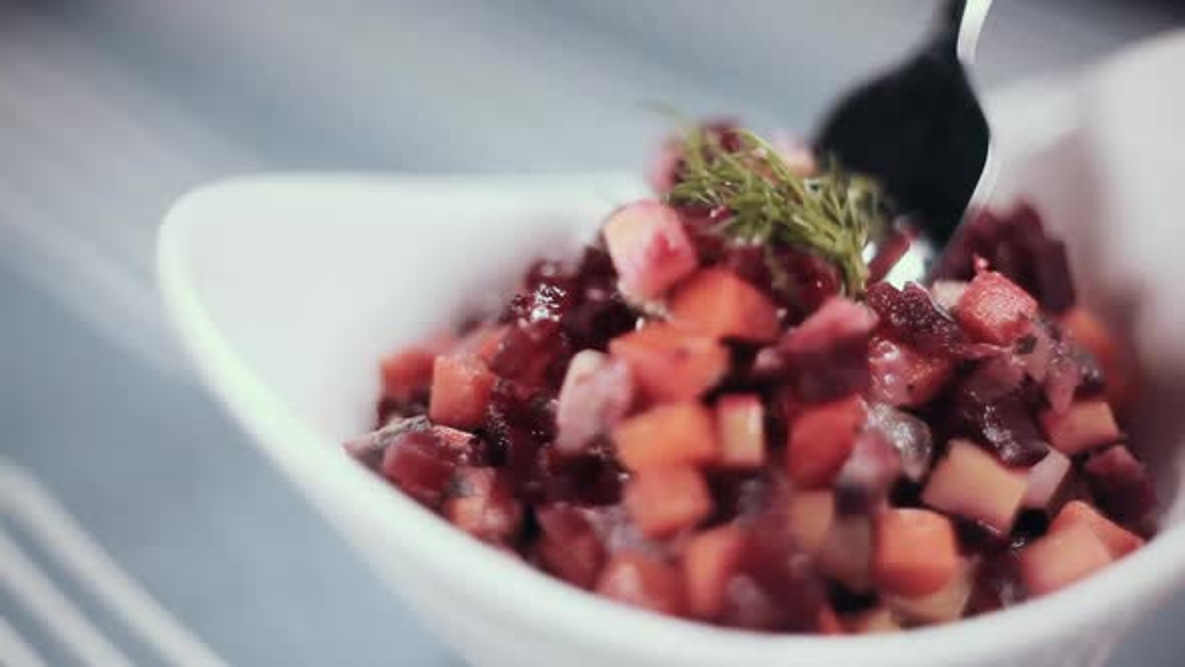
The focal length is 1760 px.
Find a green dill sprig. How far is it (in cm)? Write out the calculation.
Position in the image: (784, 201)
Endpoints: (685, 161), (872, 236)
Apparent size = √((872 - 685)² + (236 - 161)²) = 201 px
True size ≈ 2.6 cm
Distance = focal length × true size / apparent size = 1760 × 2.6 / 201 = 22.8 cm
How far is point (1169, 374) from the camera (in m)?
0.244
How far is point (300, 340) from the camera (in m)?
0.229
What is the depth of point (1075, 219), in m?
0.271
